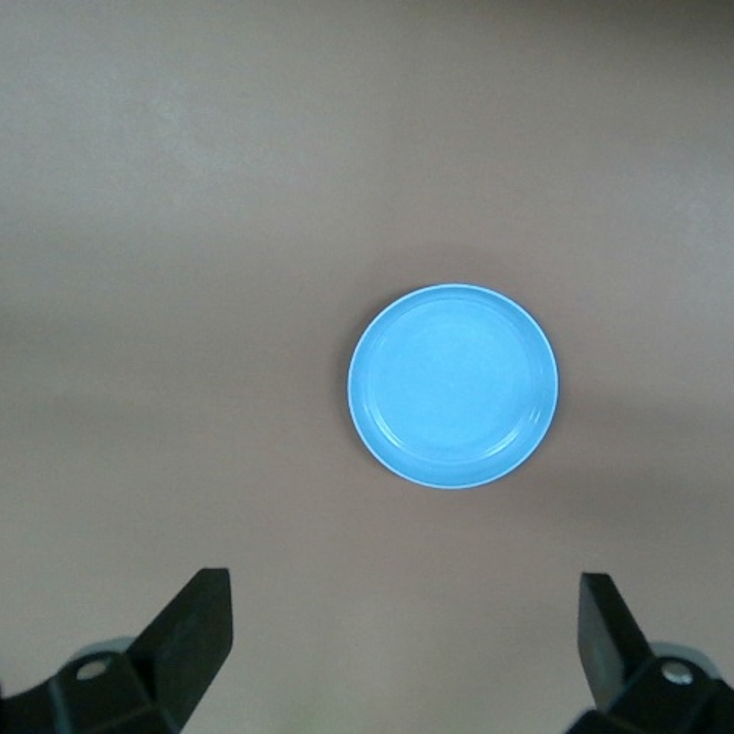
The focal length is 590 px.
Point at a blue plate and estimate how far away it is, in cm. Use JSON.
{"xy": [451, 375], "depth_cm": 57.0}
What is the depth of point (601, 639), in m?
0.12
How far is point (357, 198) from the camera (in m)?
0.54
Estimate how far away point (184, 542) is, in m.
0.59
